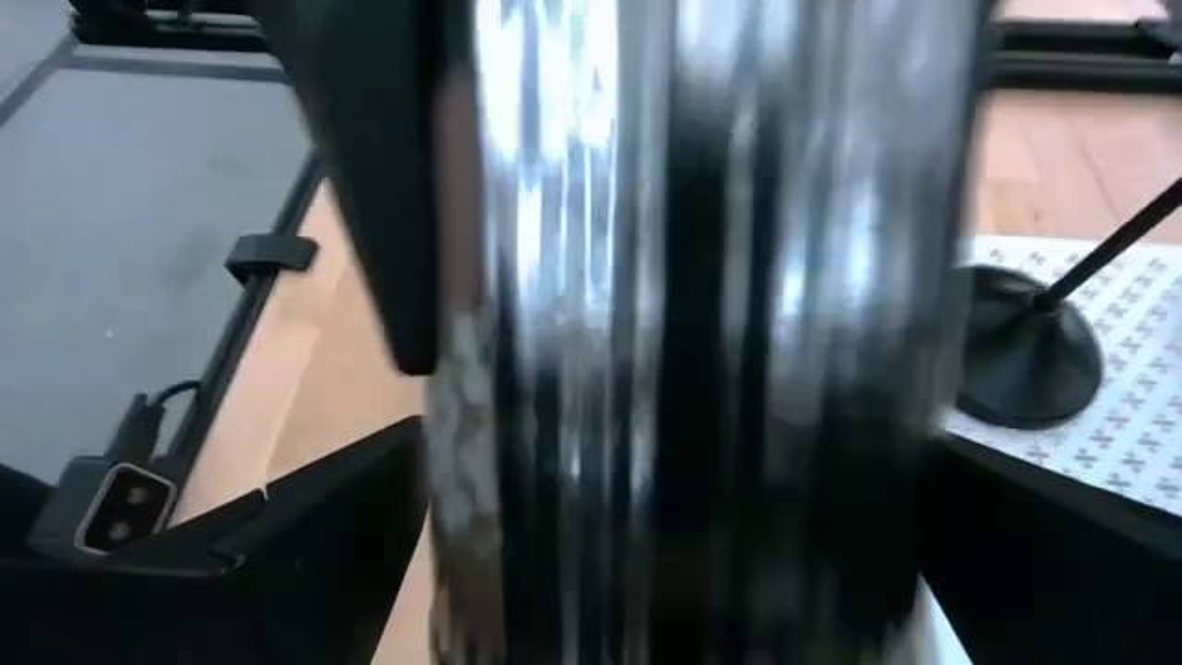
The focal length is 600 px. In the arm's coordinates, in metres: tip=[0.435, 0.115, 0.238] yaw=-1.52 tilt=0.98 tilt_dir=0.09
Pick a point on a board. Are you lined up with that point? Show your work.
Board: at (1109, 444)
Going straight down, the gripper lands at: (651, 437)
Error right in the picture ≈ 0.159 m
Error up in the picture ≈ 0.038 m
Picture right, in the arm's axes = (cos(yaw), sin(yaw)) = (cos(-1.52), sin(-1.52)) = (0.051, -0.999)
Picture up, in the arm's axes = (-sin(yaw), cos(yaw)) = (0.999, 0.051)
Move = error right × picture right + error up × picture up = 0.159 × (0.051, -0.999) + 0.038 × (0.999, 0.051) = (0.046, -0.157) m
Target = tip + move = (0.435, 0.115) + (0.046, -0.157) = (0.481, -0.042) m
Distance to move = √(0.046² + (-0.157)²) = 0.164 m
Lined up (within 0.02 m)? 0.164 ≥ 0.02, so no
